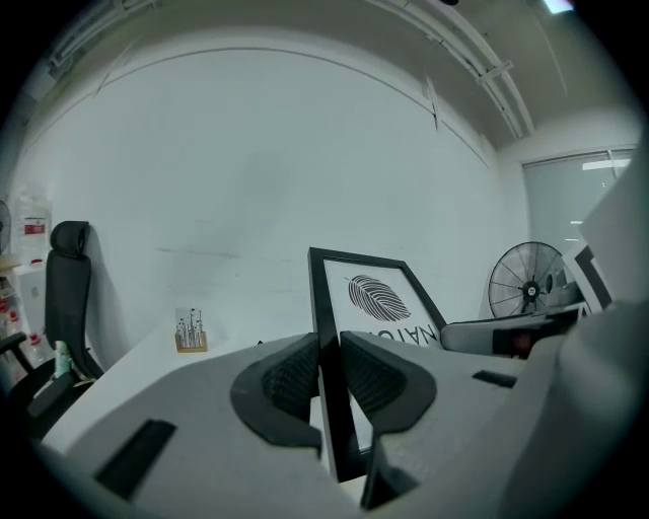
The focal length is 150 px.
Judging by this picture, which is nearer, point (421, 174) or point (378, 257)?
point (378, 257)

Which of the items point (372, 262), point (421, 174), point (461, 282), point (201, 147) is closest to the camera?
point (372, 262)

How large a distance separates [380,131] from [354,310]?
32.14 inches

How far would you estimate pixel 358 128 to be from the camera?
547 millimetres

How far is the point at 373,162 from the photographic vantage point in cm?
57.9

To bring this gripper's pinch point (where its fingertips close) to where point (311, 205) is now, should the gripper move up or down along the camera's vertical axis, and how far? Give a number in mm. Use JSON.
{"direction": "up", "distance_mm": 242}

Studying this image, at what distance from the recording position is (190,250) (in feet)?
1.407

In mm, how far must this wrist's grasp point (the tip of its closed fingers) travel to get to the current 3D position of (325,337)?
14

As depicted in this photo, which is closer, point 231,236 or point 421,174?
point 231,236

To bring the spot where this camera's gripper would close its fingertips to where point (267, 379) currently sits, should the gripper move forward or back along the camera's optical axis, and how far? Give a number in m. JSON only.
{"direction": "back", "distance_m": 0.058}

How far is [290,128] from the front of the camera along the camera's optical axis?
0.477 m

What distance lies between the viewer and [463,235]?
2.605 feet

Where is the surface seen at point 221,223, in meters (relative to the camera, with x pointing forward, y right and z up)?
(0.453, -0.346, 0.115)

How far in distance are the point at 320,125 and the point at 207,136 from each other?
444 millimetres

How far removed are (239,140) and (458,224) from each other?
122.0 centimetres

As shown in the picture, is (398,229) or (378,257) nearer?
(378,257)

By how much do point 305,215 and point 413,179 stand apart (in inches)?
22.26

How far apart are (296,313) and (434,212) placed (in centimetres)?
84.0

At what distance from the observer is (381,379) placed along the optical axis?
0.209 ft

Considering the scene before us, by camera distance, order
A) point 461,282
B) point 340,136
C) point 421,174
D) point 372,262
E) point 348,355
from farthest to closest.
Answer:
1. point 461,282
2. point 421,174
3. point 340,136
4. point 372,262
5. point 348,355

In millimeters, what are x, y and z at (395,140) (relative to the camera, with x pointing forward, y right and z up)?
(602, 351, 576)

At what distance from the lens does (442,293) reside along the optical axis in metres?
0.768

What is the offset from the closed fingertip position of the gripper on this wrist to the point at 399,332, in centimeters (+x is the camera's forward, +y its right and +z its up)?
(2.5, 6.7, -2.2)

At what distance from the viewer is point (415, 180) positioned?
0.647m

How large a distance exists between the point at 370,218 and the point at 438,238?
1.491 feet

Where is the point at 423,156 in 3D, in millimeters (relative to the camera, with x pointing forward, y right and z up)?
(655, 536, 549)

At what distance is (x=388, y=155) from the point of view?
596 millimetres
